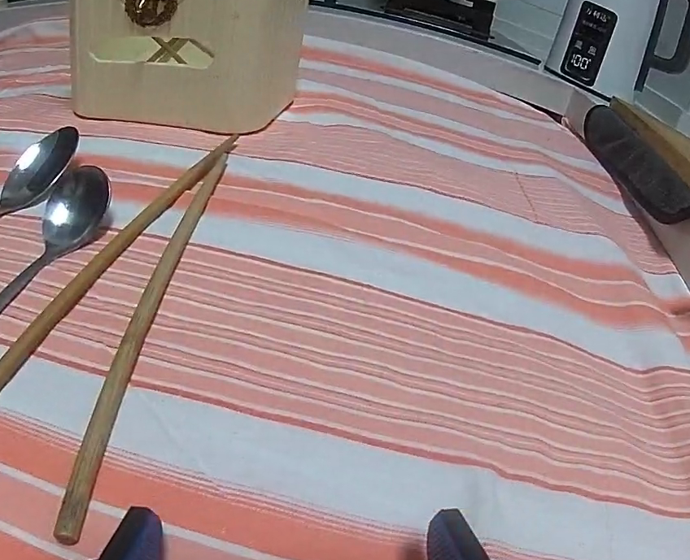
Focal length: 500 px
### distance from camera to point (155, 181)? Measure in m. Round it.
0.27 m

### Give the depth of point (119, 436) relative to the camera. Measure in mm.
137 mm

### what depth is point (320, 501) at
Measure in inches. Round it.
5 in

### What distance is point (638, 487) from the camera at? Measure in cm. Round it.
16 cm

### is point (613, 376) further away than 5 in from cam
yes

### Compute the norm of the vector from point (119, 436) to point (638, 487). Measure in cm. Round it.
19 cm

